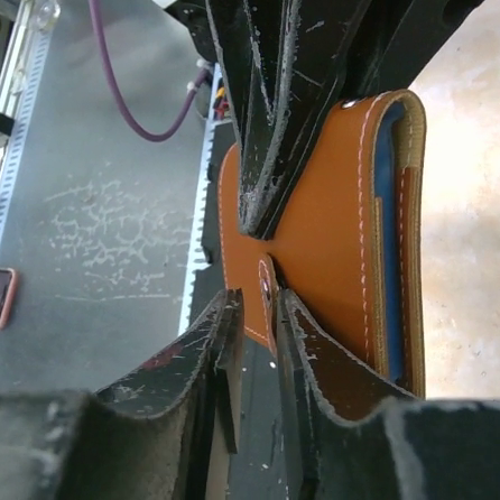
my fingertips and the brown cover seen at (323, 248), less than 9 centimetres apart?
Yes
